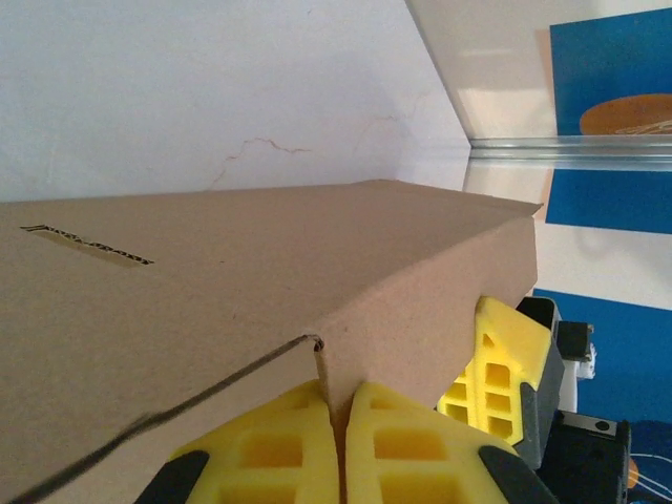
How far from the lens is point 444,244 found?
15.3cm

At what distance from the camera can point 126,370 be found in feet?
0.222

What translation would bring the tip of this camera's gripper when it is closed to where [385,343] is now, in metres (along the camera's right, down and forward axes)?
(0.011, -0.012, 0.011)

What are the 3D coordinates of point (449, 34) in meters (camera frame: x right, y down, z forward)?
(0.140, -0.268, 0.505)

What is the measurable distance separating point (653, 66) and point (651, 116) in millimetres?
108

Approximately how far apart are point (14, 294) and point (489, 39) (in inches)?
21.66

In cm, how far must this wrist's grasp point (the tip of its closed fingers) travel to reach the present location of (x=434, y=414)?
2.5

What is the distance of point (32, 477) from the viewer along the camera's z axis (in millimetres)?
49

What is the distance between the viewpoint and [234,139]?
25.8 centimetres

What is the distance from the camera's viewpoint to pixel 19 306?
0.088 metres

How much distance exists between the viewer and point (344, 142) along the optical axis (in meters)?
0.365

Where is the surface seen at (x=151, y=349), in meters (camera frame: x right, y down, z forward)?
(-0.033, 0.018, 0.074)

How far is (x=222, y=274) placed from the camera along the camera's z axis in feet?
0.356

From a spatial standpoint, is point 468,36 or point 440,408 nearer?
point 440,408

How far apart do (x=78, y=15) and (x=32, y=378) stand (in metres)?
0.175

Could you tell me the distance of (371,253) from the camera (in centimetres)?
13.4

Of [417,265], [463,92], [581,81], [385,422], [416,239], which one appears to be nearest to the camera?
[385,422]

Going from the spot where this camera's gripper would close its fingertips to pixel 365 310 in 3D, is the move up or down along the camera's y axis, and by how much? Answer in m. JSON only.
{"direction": "up", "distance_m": 0.021}

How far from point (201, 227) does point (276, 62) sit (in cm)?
17.3

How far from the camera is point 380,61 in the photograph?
40.2 centimetres

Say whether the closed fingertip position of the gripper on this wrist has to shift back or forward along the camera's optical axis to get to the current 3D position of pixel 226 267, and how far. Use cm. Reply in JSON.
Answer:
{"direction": "forward", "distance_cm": 2.1}

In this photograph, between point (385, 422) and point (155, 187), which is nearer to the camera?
point (385, 422)

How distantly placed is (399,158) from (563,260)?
14.19 inches

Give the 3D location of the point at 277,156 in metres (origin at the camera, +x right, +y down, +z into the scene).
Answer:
(-0.042, -0.067, 0.294)

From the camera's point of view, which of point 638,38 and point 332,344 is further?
point 638,38

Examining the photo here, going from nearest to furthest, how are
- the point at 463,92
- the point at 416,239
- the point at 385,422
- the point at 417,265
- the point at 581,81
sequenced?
the point at 385,422 → the point at 417,265 → the point at 416,239 → the point at 581,81 → the point at 463,92

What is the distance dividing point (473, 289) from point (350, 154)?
235 mm
